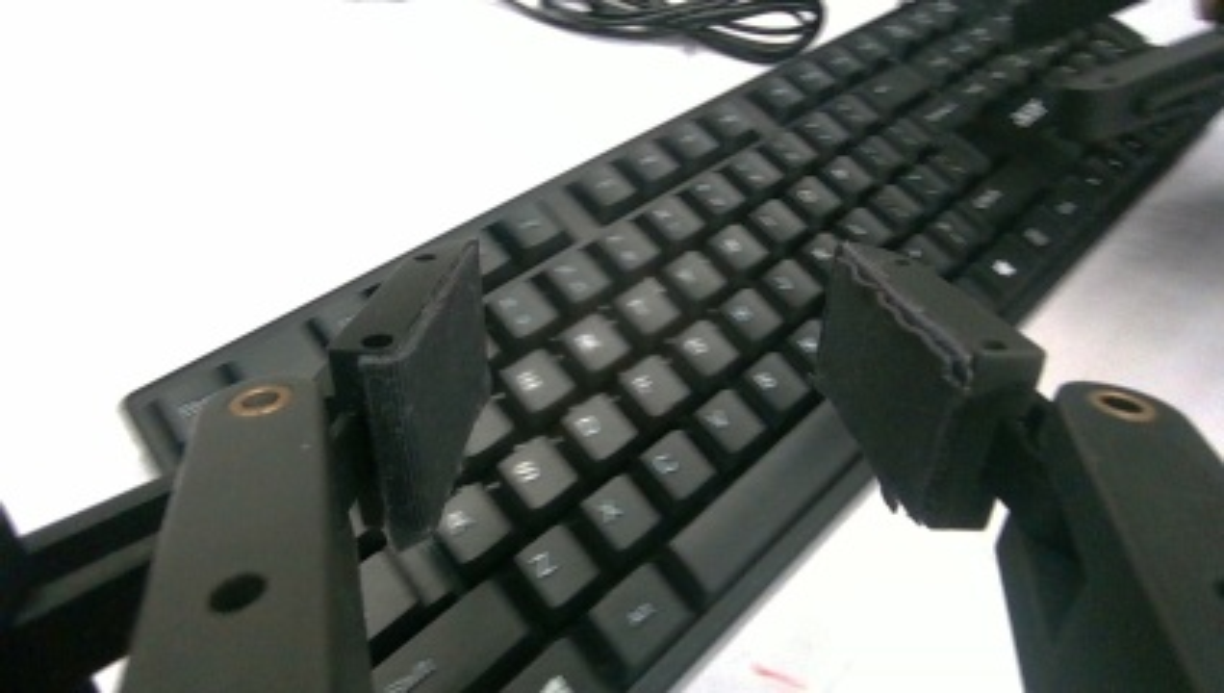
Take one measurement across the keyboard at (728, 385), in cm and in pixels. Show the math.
Real size: about 13.1 cm
Edges: (610, 152), (809, 543)
Size in pixels = sqrt((809 - 610)^2 + (543 - 152)^2) = 439 px
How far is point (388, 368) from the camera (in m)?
0.076
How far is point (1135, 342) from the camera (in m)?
0.224
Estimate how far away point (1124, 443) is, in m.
0.066
